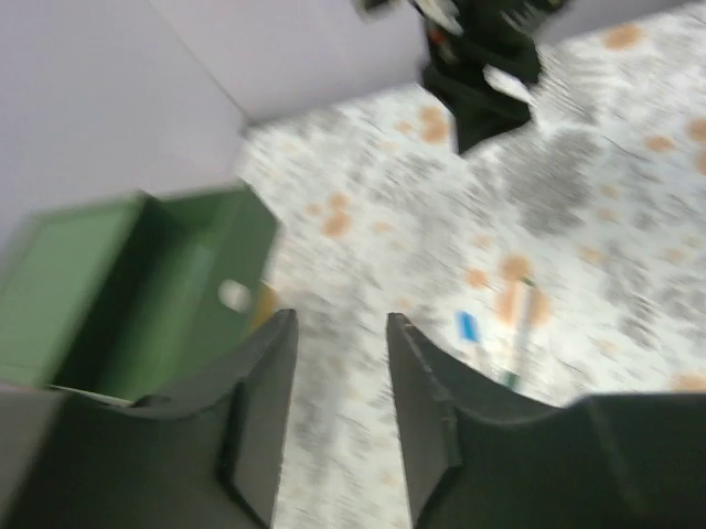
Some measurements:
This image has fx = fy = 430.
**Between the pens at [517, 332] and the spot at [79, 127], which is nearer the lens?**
the pens at [517, 332]

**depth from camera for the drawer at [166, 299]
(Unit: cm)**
approximately 38.6cm

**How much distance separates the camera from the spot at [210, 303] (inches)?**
approximately 12.5in

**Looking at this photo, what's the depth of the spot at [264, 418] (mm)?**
approximately 93mm

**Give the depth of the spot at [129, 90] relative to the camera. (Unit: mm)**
approximately 631mm

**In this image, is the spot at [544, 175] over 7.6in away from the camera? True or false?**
true

